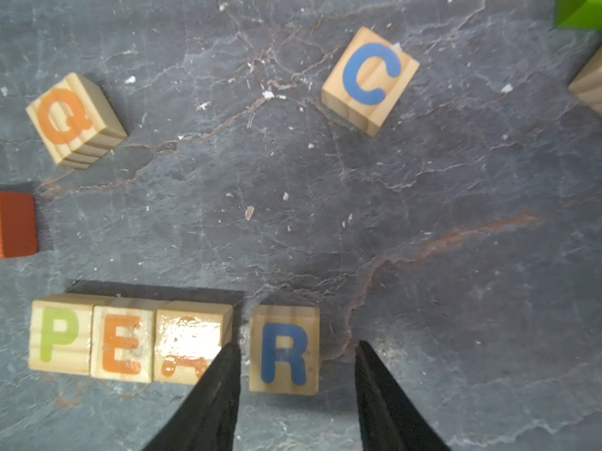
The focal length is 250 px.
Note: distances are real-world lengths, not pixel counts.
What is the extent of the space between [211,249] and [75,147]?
0.076 meters

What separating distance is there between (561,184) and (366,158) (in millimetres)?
89

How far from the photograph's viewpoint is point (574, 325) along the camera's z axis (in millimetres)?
115

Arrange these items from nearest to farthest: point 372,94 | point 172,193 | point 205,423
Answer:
point 205,423 → point 372,94 → point 172,193

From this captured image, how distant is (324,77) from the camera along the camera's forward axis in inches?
4.81

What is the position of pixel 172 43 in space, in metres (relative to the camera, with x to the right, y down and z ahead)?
(-0.066, -0.088, 0.127)

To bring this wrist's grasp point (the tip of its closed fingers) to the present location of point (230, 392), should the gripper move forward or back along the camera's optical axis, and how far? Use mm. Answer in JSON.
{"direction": "back", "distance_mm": 17}

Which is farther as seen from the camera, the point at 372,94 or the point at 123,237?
the point at 123,237

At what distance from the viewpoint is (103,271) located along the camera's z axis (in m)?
0.129

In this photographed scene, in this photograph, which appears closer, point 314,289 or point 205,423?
point 205,423

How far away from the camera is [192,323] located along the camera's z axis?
111 millimetres

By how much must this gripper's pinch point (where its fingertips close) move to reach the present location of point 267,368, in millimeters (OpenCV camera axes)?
(-14, 9, 13)

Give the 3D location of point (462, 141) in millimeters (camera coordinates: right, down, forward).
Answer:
(76, -37, 118)

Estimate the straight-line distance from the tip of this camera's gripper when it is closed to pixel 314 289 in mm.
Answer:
33

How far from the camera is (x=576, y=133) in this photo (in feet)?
0.378

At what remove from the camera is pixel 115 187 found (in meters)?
0.129

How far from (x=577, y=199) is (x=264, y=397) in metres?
0.169

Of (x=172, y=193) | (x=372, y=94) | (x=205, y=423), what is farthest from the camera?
(x=172, y=193)

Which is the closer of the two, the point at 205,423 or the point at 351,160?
the point at 205,423

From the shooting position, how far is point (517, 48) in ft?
0.382

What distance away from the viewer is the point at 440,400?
4.67 inches

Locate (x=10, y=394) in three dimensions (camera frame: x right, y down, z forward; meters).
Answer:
(-0.151, 0.082, 0.132)

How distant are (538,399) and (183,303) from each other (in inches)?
6.58

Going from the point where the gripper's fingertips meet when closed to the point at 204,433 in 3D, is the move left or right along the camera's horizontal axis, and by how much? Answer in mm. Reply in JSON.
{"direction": "left", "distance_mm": 23}

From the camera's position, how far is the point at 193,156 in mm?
126

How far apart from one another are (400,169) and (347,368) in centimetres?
9.2

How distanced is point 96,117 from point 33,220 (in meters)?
0.065
